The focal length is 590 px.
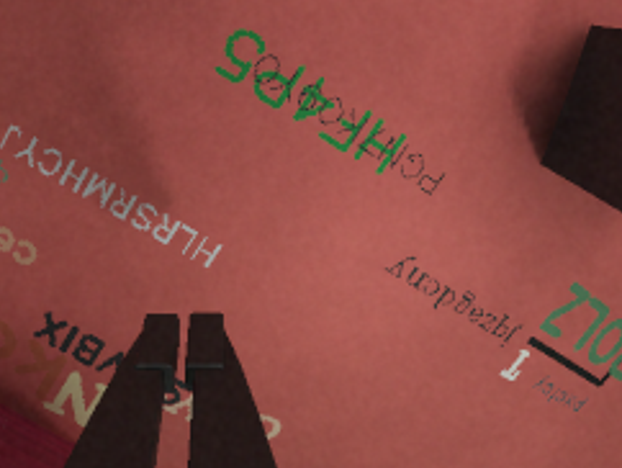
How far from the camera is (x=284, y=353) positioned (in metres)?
0.183

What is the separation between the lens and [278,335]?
18.0 cm

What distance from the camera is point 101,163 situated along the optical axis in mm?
151

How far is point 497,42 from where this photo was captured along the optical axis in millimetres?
156

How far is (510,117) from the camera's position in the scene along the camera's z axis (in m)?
0.165

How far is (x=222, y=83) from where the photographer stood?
0.149 m

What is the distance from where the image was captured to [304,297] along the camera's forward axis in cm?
17.6

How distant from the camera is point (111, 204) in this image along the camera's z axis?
156 mm

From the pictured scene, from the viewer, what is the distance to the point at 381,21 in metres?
0.149
